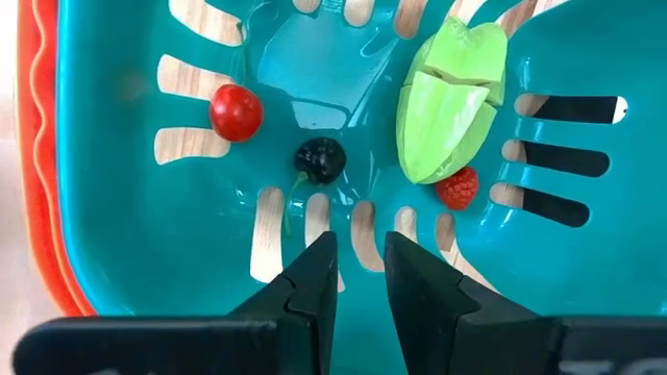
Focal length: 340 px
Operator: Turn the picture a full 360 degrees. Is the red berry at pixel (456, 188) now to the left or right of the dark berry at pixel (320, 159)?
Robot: right
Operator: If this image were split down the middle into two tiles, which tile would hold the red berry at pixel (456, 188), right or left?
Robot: right
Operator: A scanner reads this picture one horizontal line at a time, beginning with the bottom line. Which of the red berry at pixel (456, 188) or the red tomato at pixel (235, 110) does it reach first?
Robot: the red berry
